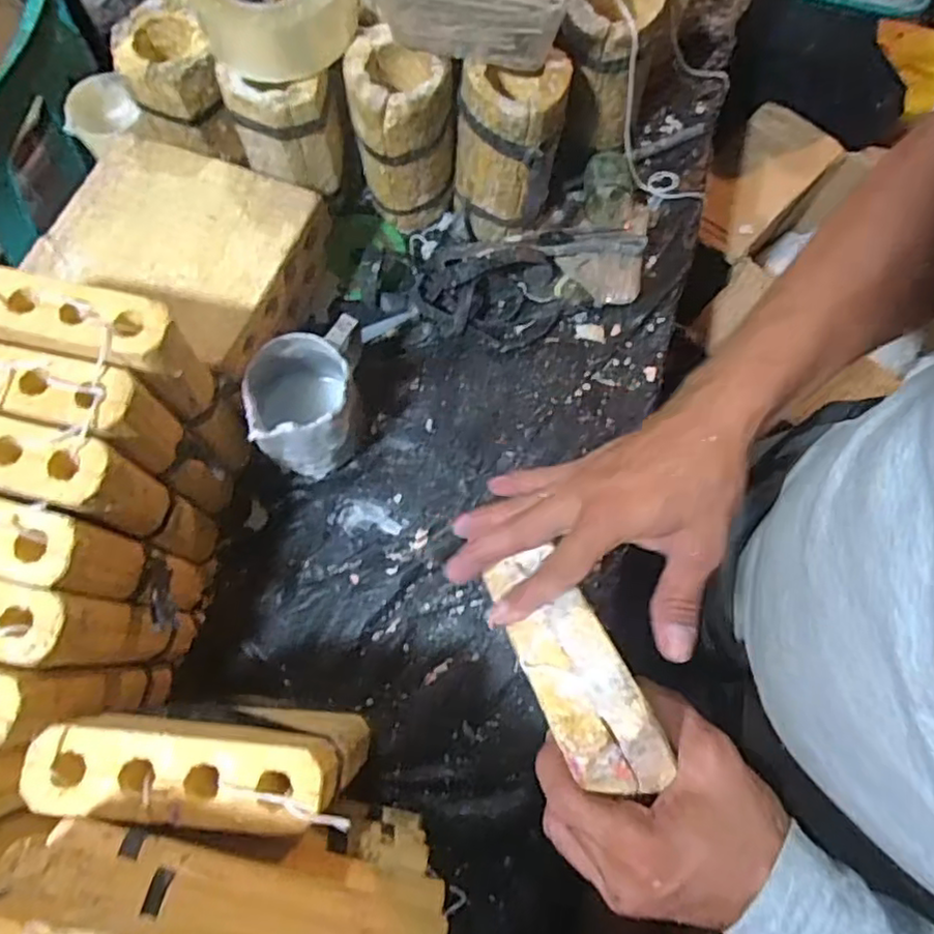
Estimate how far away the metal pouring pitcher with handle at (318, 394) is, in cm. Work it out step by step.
Edge pixels: (249, 440), (415, 312)
Real size ≈ 18.2 cm
Size in the image = √((415 − 249)² + (440 − 312)²) = 210 px
Focal length ≈ 670 px
Distance = focal length × real size ÷ size in the image = 670 × 18.2 ÷ 210 = 58.1 cm
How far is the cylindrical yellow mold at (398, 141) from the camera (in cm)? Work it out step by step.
Edge pixels: (378, 23), (408, 233)
Real size ≈ 19.9 cm
Size in the image = √((408 − 378)² + (233 − 23)²) = 212 px
Distance = focal length × real size ÷ size in the image = 670 × 19.9 ÷ 212 = 62.9 cm
